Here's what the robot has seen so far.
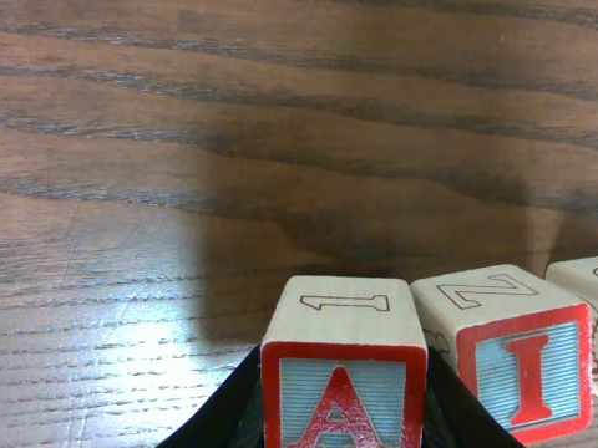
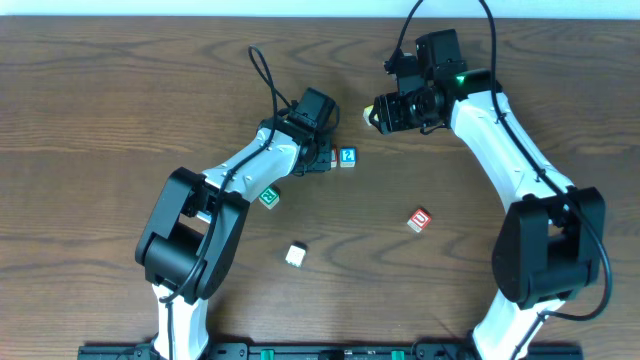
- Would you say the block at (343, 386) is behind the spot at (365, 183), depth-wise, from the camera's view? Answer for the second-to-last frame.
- No.
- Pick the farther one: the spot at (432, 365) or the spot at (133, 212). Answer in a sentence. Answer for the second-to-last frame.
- It would be the spot at (133, 212).
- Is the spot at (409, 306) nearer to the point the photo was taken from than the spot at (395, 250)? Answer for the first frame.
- Yes.
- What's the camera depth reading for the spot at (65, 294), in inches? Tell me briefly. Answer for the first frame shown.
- About 4.1 in from the camera.
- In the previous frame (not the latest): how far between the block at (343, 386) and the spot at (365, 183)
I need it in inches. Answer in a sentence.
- The distance is about 2.0 in.
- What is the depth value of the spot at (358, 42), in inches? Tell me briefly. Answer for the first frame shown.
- About 3.8 in.
